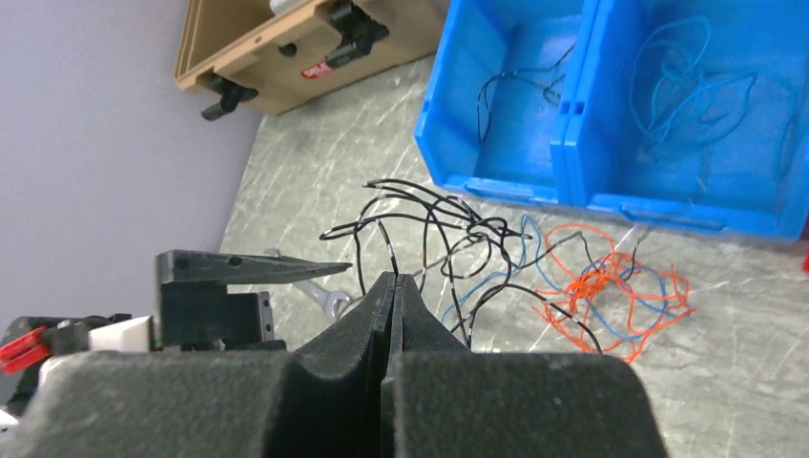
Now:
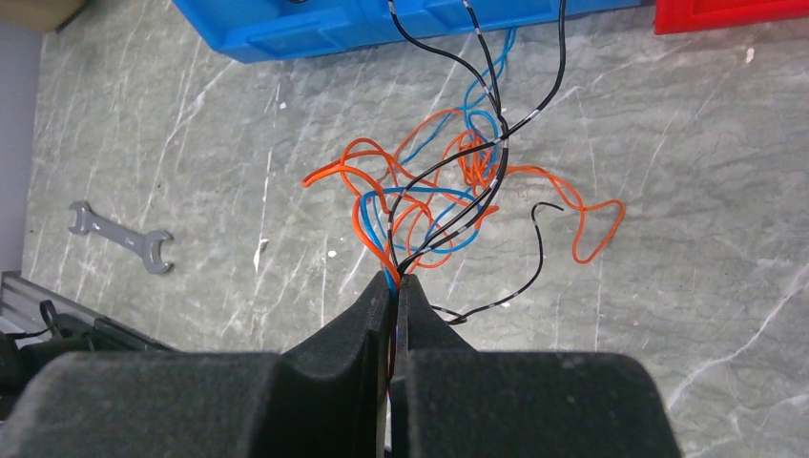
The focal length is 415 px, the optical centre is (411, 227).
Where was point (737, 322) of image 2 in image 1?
out of view
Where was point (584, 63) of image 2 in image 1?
[735, 266]
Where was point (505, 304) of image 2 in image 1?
hidden
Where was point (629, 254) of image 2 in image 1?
[758, 421]
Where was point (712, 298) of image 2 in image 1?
out of view
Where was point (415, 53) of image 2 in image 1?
[592, 219]
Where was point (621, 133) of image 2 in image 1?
[761, 326]
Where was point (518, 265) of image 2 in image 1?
[658, 404]
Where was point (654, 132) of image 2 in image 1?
[791, 334]
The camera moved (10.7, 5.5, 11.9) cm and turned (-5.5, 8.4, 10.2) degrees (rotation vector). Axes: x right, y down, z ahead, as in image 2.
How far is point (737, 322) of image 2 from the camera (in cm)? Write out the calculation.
Same point in image 1: out of view, so can't triangulate
Estimated depth ≈ 21.1 cm
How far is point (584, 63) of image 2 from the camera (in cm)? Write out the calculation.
Same point in image 1: (735, 266)
Lens distortion: small
Without the rotation = (735, 266) rotated by (5.5, -8.4, -10.2) degrees = (645, 177)
Parallax in y = 177 − 63 = 114 px
Pixels from centre = 177 − 227 = -50 px
Depth = (focal length × move down − pixels from centre × move ahead) / parallax = (415 × 5.5 − (-50) × 11.9) / 114 = (2282.5 − (-595)) / 114 = 2877.5 / 114 = 25.2 cm
